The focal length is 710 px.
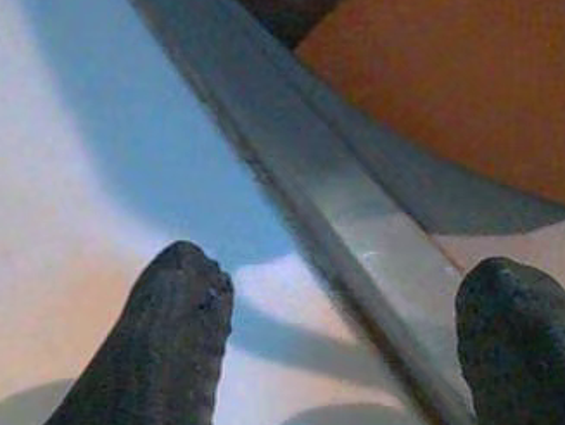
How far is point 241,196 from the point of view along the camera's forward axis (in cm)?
15.4

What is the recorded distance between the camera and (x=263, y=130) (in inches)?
6.36

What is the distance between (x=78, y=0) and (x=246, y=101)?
0.084 m

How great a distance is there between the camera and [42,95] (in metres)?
0.182

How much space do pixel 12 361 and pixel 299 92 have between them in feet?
0.299

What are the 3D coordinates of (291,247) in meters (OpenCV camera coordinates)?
(0.002, 0.008, 0.141)

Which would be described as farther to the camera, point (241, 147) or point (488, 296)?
point (241, 147)

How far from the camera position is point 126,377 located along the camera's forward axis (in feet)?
0.229

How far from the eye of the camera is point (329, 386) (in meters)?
0.119

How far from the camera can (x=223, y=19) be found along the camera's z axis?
0.205 metres

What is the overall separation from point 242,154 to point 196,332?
0.276 ft

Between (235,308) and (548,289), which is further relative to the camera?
(235,308)

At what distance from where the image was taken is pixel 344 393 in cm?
11.8

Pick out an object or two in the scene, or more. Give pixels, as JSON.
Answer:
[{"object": "plate", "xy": [550, 35]}]

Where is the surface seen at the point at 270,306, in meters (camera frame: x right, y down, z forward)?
(-0.002, 0.018, 0.132)

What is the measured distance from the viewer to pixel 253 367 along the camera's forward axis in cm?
12.3
